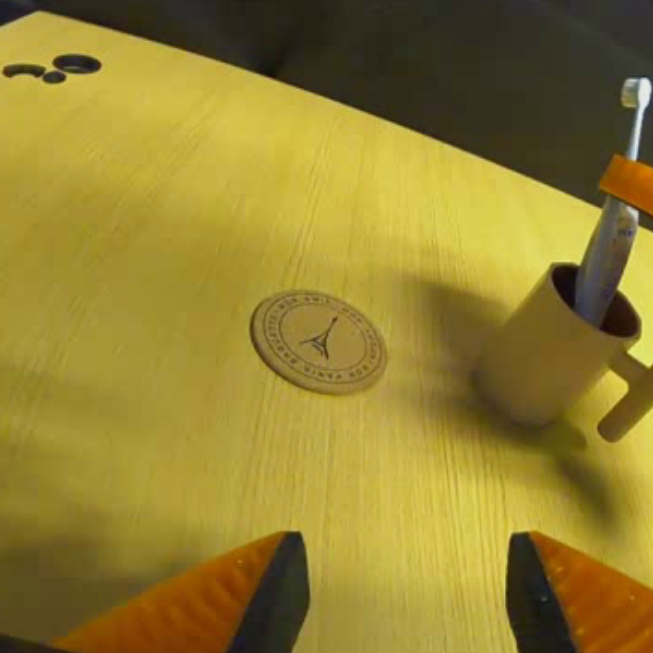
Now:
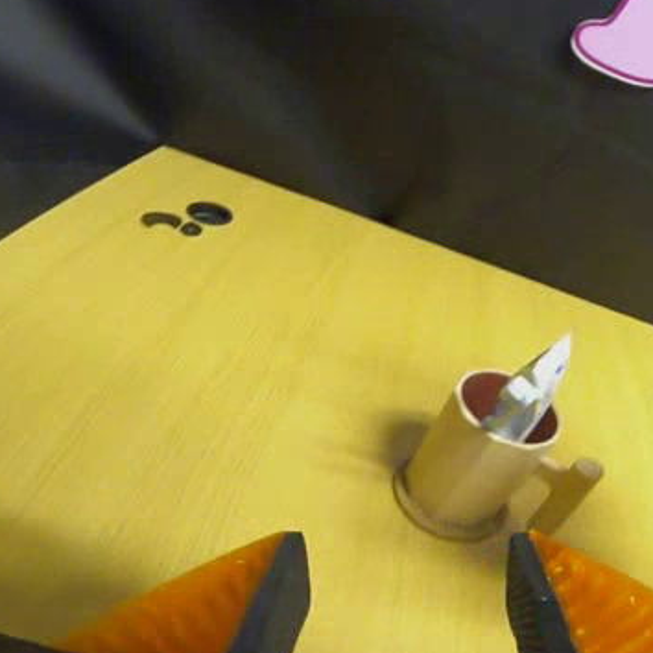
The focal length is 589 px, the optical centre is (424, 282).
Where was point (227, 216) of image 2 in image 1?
[95, 66]
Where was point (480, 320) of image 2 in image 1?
[364, 170]
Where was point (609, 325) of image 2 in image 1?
[506, 184]
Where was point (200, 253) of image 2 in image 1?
[60, 98]
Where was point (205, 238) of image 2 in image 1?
[68, 85]
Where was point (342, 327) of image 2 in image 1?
[210, 169]
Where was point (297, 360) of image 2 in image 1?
[157, 198]
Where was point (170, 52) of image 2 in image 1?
out of view
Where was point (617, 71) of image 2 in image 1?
out of view
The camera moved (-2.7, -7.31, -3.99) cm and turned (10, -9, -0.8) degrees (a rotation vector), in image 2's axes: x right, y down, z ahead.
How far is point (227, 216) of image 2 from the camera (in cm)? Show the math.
Same point in image 1: (95, 66)
Lens distortion: too large to triangulate
Depth: about 63.3 cm
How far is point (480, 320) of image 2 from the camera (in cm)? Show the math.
Same point in image 1: (364, 170)
Lens distortion: too large to triangulate
Depth: about 64.4 cm
